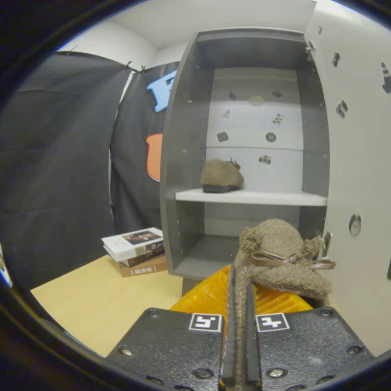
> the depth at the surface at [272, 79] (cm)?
About 52.2 cm.
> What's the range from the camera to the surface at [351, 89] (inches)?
About 5.7 in.
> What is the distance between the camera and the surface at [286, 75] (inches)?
About 19.6 in.
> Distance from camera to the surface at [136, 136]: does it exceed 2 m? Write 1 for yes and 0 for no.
0
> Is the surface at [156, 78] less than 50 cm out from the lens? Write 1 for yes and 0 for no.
0
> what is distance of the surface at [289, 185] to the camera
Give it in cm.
About 54.7 cm.
